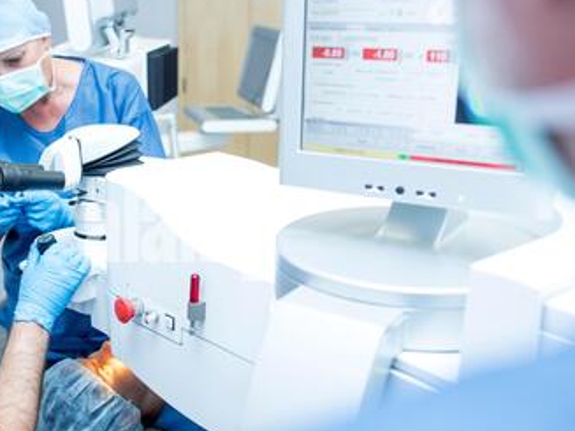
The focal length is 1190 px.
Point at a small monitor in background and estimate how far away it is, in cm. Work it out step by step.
Pixel: (250, 90)
Edges: (224, 132), (280, 32)
Apparent span = sqrt((280 - 224)^2 + (132 - 32)^2) = 115 px
Actual span: about 34.0 cm
Depth = focal length * actual span / apparent span = 1190 * 34.0 / 115 = 351.8 cm
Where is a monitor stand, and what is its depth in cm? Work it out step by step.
Pixel: (394, 255)
Edges: (278, 259), (538, 234)
Apparent span = sqrt((538 - 278)^2 + (259 - 234)^2) = 261 px
Actual span: about 33.2 cm
Depth = focal length * actual span / apparent span = 1190 * 33.2 / 261 = 151.4 cm
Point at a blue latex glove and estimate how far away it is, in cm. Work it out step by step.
Pixel: (50, 284)
Edges: (27, 321), (72, 248)
Apparent span = sqrt((72 - 27)^2 + (321 - 248)^2) = 86 px
Actual span: about 13.6 cm
Depth = focal length * actual span / apparent span = 1190 * 13.6 / 86 = 188.2 cm
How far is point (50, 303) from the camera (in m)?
1.926
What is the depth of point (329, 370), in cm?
141.1
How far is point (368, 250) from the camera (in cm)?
152.5
